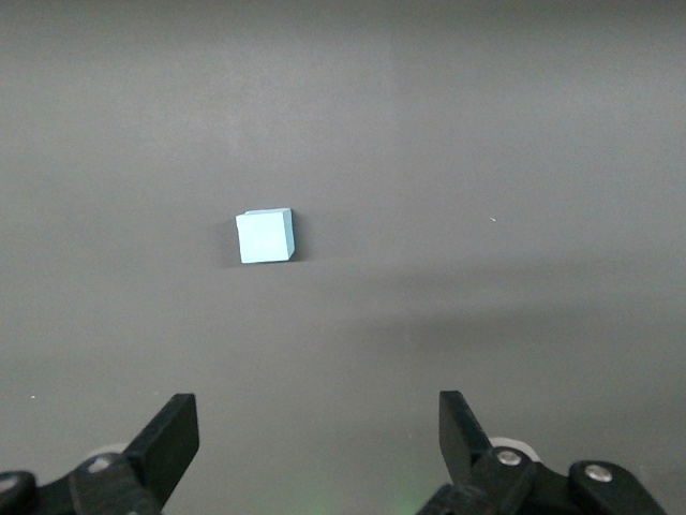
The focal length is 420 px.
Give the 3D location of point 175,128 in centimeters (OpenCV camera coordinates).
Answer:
(-22.5, -17.6, 54.4)

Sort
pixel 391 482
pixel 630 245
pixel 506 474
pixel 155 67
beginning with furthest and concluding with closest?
pixel 391 482
pixel 630 245
pixel 155 67
pixel 506 474

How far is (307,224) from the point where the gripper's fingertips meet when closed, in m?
0.420

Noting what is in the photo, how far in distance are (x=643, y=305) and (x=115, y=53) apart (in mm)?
789

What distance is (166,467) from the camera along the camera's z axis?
0.126 m

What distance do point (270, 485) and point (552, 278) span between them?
52.3 cm

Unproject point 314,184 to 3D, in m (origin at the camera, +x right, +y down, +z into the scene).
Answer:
(-0.042, -0.104, 0.556)

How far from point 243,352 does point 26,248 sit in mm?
336

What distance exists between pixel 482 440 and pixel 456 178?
476mm

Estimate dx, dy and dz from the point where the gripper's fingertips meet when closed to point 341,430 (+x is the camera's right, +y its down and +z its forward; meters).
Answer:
(0.003, 0.191, 0.458)

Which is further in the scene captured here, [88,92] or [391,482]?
[391,482]

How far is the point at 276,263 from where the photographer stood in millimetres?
577

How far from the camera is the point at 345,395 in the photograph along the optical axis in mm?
612

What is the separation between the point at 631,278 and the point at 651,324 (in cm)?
7.6

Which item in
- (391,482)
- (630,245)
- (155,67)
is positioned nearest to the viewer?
(155,67)

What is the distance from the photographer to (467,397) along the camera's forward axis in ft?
2.000

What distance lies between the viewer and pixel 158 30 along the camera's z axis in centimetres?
52.1

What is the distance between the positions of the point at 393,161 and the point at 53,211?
1.545 feet

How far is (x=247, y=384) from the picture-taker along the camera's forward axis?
611mm

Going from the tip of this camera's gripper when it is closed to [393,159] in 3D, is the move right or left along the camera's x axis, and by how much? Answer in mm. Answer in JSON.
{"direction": "right", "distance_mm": 73}

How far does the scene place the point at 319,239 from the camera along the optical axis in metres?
0.570

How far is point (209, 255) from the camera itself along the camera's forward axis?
576 millimetres

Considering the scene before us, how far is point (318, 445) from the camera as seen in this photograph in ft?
2.060

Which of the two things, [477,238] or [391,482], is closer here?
[477,238]

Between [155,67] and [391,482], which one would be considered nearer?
[155,67]

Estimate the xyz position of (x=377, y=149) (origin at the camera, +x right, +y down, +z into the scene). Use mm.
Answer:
(41, -148, 546)

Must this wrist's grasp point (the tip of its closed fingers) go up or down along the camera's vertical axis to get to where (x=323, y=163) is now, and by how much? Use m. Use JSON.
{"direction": "up", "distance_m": 0.193}
